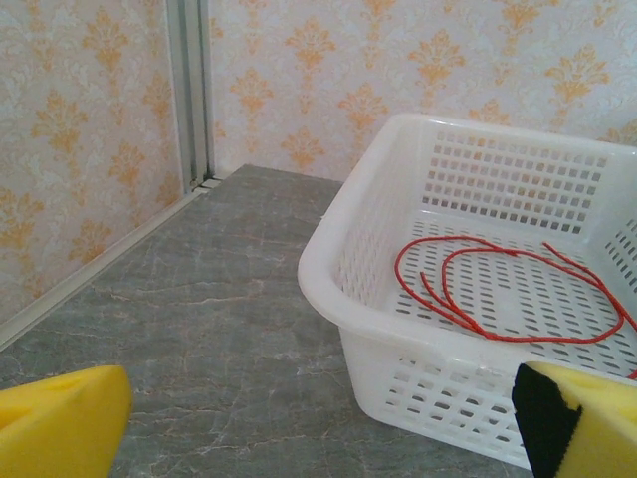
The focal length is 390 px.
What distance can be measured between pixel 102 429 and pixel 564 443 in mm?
96

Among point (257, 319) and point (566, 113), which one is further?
point (566, 113)

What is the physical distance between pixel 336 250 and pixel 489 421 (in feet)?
0.335

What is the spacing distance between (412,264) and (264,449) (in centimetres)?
20.7

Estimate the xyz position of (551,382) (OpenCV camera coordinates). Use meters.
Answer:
(0.048, 0.029, 0.079)

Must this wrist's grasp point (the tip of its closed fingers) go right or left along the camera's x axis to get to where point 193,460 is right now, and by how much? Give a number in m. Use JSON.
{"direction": "left", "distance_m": 0.062}

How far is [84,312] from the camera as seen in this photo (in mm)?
278

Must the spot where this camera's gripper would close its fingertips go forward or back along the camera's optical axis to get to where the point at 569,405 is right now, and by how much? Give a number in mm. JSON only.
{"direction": "back", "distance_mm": 20}

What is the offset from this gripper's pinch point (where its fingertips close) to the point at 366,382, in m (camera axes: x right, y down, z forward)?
(0.025, 0.035, 0.096)

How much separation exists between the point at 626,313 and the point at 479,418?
8.59 inches

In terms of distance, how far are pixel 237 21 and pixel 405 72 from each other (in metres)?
0.208

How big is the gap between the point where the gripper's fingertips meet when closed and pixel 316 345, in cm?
17.7

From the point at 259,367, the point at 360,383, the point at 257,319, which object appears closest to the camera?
the point at 360,383

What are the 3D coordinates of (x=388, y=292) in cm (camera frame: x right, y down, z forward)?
(5.9, 4.1, 30.9)

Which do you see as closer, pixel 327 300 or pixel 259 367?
pixel 327 300

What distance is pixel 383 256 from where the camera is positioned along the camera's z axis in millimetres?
310

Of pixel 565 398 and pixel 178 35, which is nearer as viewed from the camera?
pixel 565 398

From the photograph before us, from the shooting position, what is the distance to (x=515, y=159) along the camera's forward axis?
0.402 m

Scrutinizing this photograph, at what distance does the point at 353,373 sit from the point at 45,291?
1.027 feet

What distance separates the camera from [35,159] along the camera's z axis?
12.69 inches

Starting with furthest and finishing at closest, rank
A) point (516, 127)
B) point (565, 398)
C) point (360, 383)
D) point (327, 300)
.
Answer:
point (516, 127), point (360, 383), point (327, 300), point (565, 398)

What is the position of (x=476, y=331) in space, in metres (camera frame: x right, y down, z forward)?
(0.116, 0.065, 0.278)

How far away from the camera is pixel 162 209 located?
0.507 meters

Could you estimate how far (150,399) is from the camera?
0.222 metres

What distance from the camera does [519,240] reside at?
0.406m

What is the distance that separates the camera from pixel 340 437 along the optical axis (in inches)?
8.33

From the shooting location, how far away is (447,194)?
0.430m
